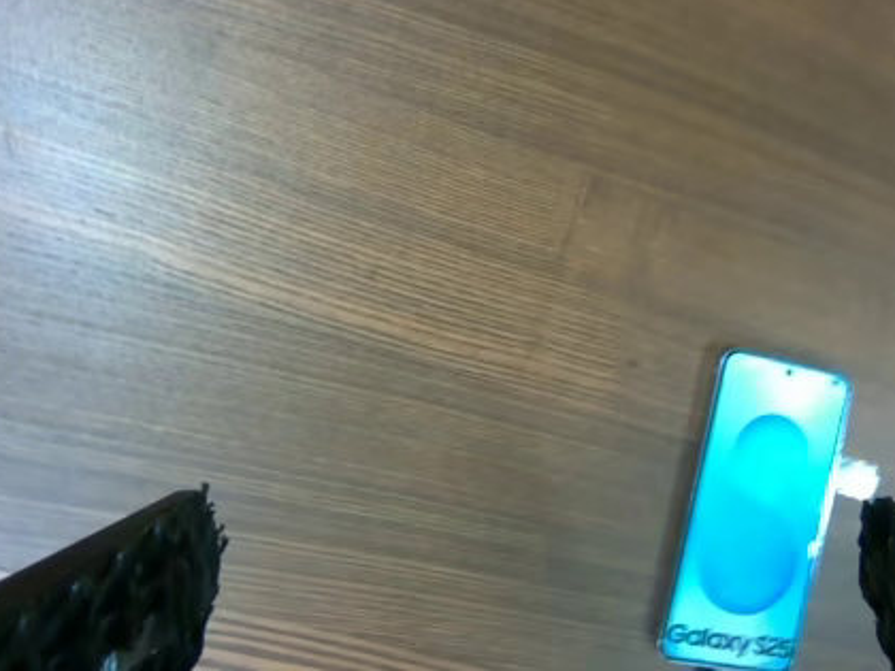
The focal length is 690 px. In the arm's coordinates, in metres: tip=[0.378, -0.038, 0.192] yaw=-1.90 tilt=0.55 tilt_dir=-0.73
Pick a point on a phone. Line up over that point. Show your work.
Phone: at (757, 518)
Spot straight below the gripper: (436, 389)
Gap right in the picture: about 0.151 m
Gap up in the picture: about -0.061 m
Picture right, in the arm's axes = (cos(yaw), sin(yaw)) = (cos(-1.90), sin(-1.90)) = (-0.323, -0.946)
Picture up, in the arm's axes = (-sin(yaw), cos(yaw)) = (0.946, -0.323)
Move = gap right * picture right + gap up * picture up = 0.151 * (-0.323, -0.946) + (-0.061) * (0.946, -0.323) = (-0.106, -0.123) m
New position = tip + move = (0.378, -0.038) + (-0.106, -0.123) = (0.272, -0.161) m
Length of the move = sqrt((-0.106)^2 + (-0.123)^2) = 0.162 m
Already lined up (within 0.02 m)? 0.162 >= 0.02, so no
